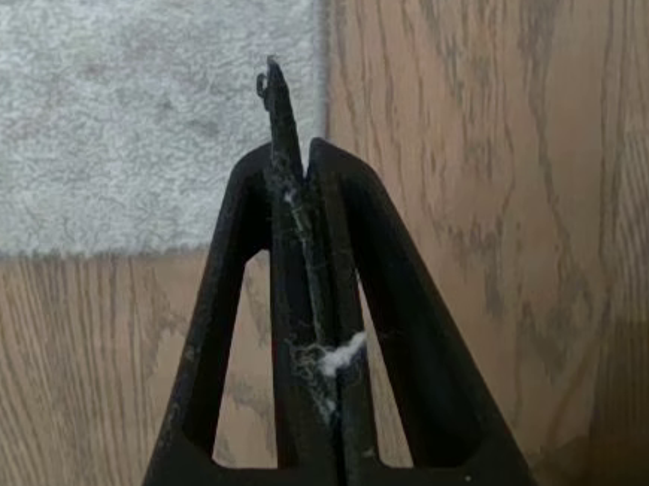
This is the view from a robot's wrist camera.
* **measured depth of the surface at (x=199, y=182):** 46.2 centimetres
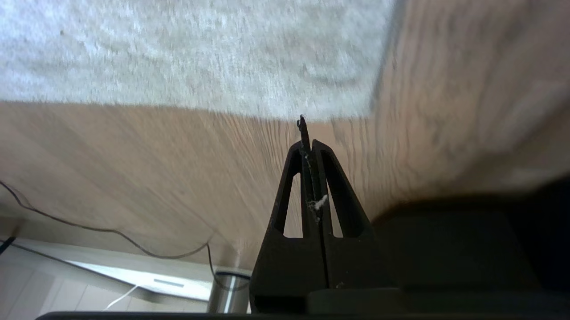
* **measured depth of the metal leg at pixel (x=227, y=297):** 118.3 centimetres
